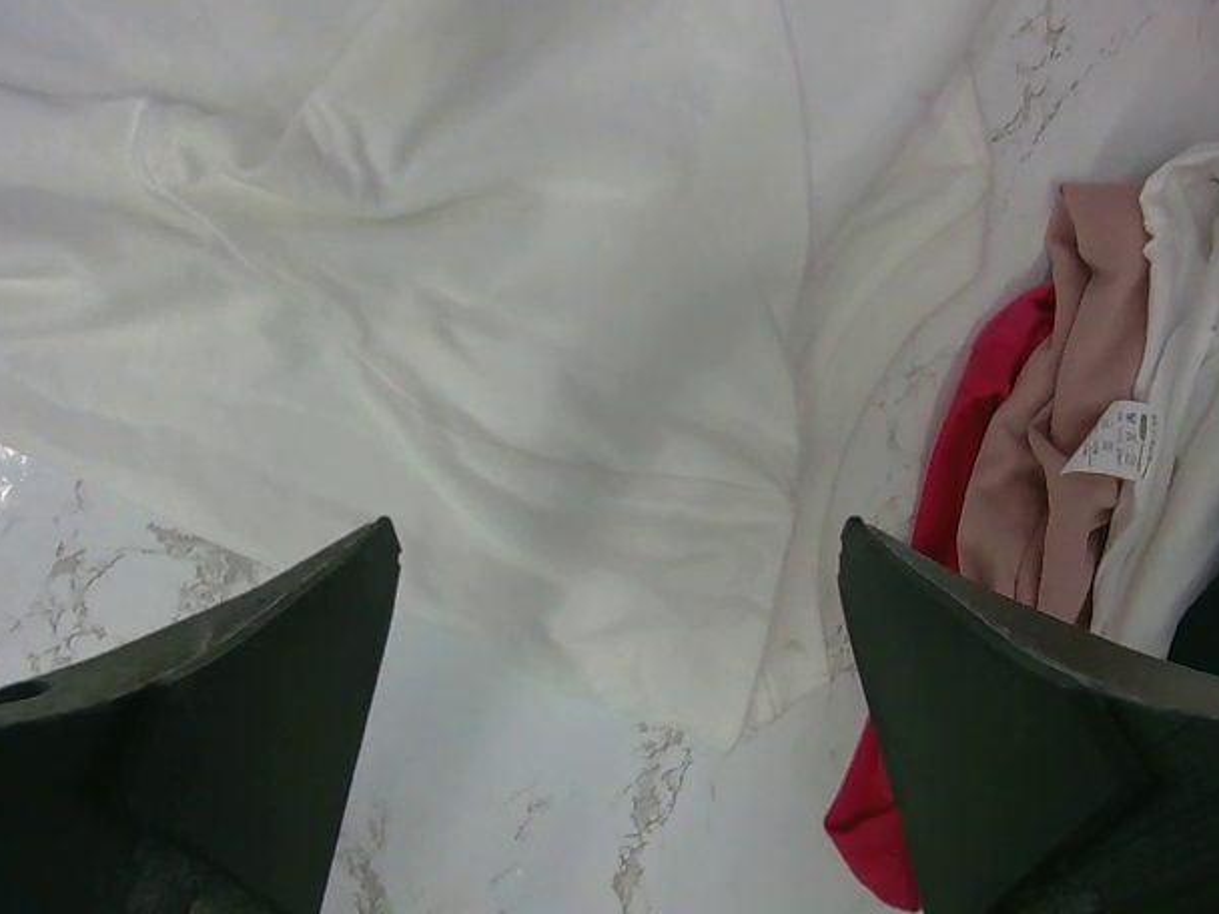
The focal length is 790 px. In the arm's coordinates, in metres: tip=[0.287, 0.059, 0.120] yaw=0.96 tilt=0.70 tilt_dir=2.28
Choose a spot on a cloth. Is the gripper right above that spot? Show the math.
Cloth: pixel (1033, 528)
Spot straight below the gripper: (550, 438)
Gap right in the image ≈ 0.147 m
Gap up in the image ≈ -0.027 m
Image right, in the arm's axes = (cos(yaw), sin(yaw)) = (cos(0.96), sin(0.96)) = (0.574, 0.819)
Image up, in the arm's axes = (-sin(yaw), cos(yaw)) = (-0.819, 0.574)
Move = gap right × image right + gap up × image up = 0.147 × (0.574, 0.819) + (-0.027) × (-0.819, 0.574) = (0.106, 0.105) m
Target = tip + move = (0.287, 0.059) + (0.106, 0.105) = (0.393, 0.164) m
Distance to move = √(0.106² + 0.105²) = 0.149 m
Lined up (within 0.02 m)? 0.149 ≥ 0.02, so no
